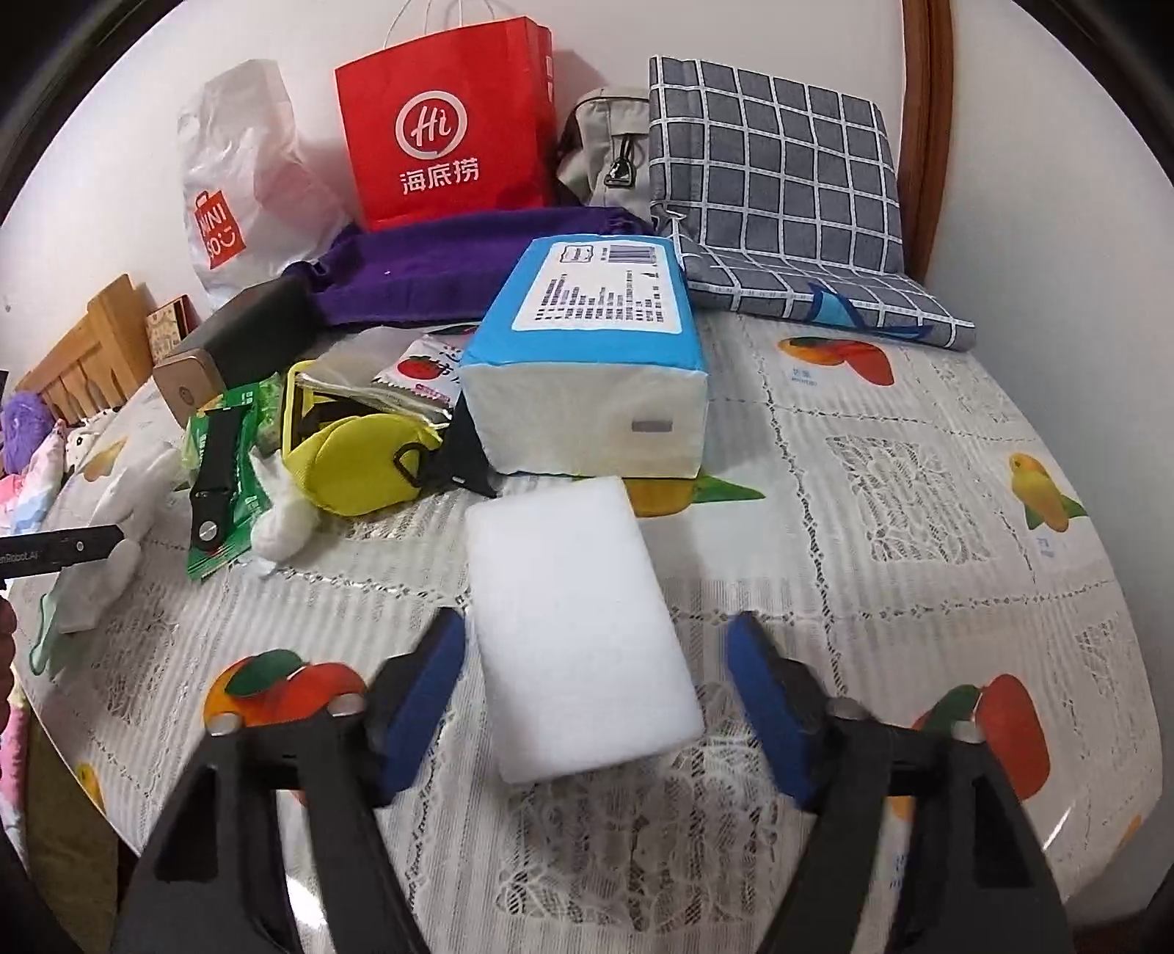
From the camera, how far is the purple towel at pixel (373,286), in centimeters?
27.8 cm.

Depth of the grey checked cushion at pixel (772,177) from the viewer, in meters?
0.322 m.

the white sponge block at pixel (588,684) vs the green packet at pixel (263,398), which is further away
The green packet.

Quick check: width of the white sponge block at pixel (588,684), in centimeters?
5.1 cm.

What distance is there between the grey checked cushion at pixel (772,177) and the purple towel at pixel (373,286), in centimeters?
36.2 cm.

